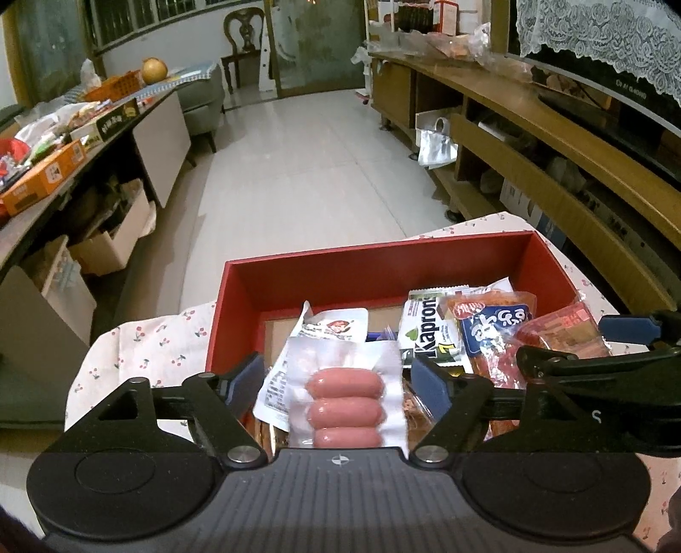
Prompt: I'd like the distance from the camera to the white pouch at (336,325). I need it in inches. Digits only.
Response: 8.2

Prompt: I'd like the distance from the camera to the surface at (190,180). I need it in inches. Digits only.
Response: 46.8

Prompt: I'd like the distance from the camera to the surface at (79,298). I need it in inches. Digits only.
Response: 18.1

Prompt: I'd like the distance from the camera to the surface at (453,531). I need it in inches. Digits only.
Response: 1.5

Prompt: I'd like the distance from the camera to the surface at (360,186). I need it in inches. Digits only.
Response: 39.9

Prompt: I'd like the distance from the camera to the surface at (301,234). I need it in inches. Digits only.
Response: 33.8

